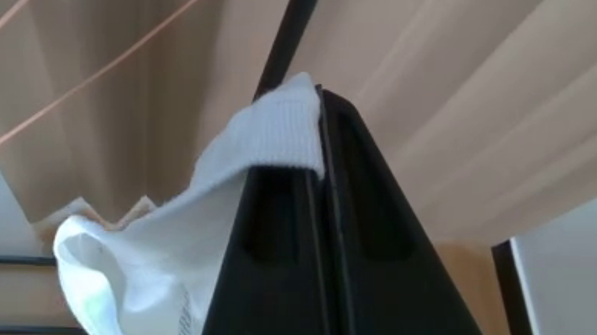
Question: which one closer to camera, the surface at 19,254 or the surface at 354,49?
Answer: The surface at 354,49.

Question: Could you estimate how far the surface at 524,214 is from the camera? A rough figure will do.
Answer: Roughly 141 cm.

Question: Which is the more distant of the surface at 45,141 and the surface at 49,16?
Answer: The surface at 45,141.

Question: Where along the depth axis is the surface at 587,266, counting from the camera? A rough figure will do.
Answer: Roughly 134 cm.

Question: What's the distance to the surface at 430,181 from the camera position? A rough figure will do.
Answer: Roughly 120 cm.

